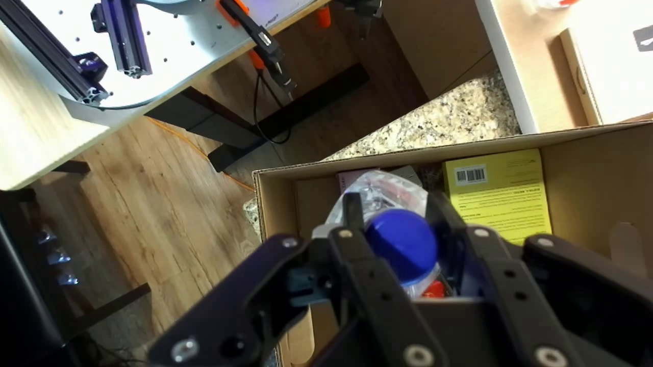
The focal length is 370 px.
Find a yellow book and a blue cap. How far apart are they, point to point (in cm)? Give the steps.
Yellow book: at (495, 182), depth ≈ 55.6 cm
Blue cap: at (400, 235), depth ≈ 14.5 cm
Difference in the image plane ≈ 22.1 cm
Depth difference = 55.6 - 14.5 = 41.1 cm
Total distance = √(difference in the image plane² + depth difference²) = √(22.1² + 41.1²) = 46.7 cm
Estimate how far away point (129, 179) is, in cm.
149.7
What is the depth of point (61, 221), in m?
1.505
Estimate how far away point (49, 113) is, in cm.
48.3
